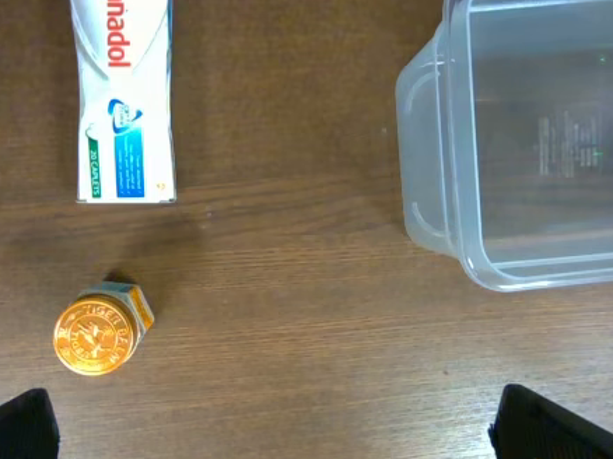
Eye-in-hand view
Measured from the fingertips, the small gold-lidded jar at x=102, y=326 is 15 cm away.
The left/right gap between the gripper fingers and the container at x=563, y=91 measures 18 cm right.
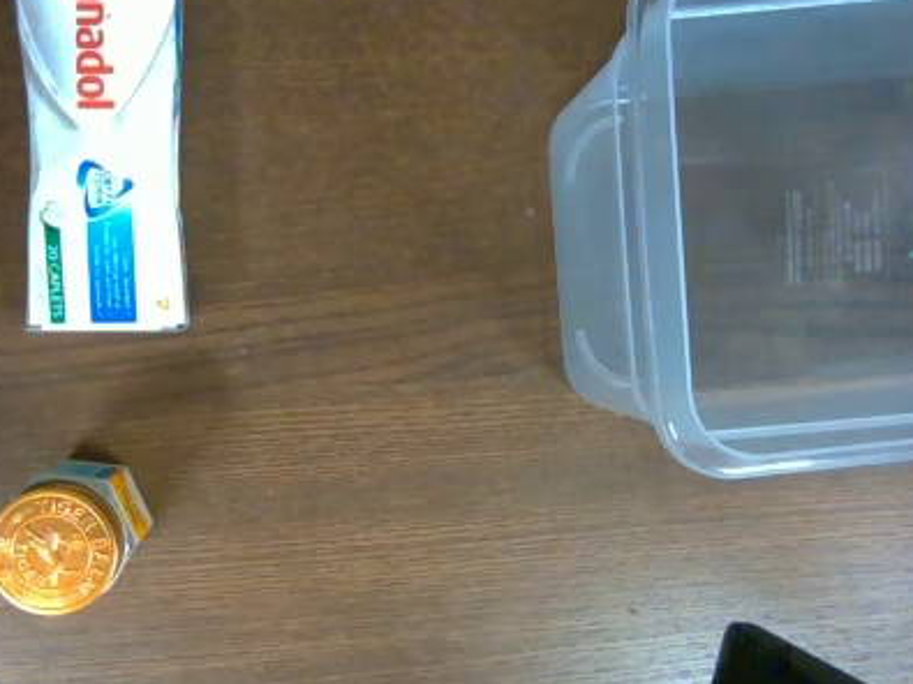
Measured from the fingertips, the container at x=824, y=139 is 29 cm away.
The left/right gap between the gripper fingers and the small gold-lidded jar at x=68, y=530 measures 8 cm left.
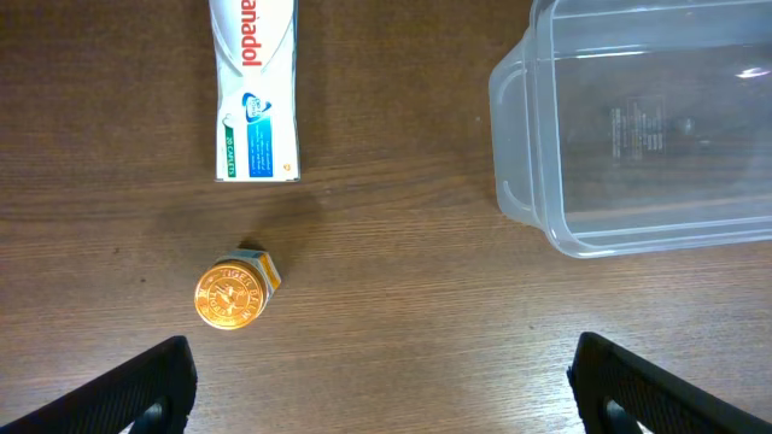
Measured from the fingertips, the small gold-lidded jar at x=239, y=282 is 15 cm away.
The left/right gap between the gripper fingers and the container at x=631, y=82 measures 18 cm right.
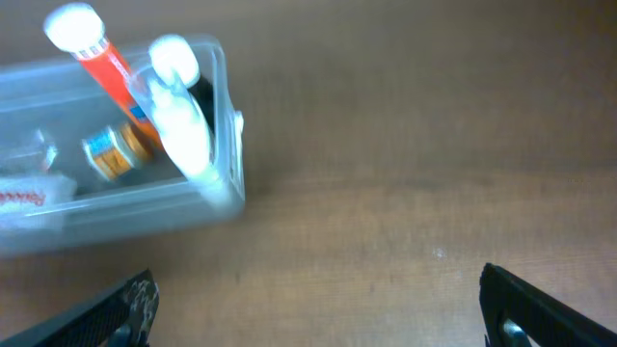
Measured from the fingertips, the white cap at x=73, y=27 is 24 cm away.
